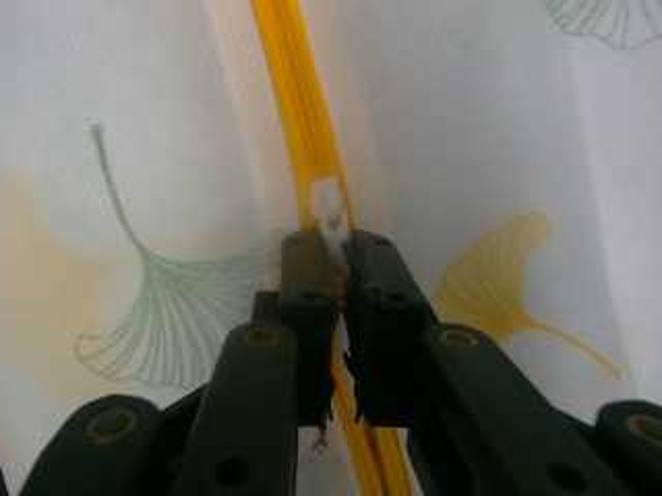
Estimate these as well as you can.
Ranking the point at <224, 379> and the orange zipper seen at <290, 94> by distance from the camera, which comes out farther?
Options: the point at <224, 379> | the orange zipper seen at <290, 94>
the orange zipper seen at <290, 94>
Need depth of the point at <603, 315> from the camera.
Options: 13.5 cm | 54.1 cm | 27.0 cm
13.5 cm
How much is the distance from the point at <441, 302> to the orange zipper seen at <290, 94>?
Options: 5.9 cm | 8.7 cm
5.9 cm
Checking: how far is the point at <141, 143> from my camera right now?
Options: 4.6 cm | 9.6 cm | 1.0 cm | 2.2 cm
9.6 cm
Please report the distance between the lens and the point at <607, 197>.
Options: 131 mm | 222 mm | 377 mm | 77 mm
131 mm
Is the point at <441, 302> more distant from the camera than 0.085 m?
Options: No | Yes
Yes
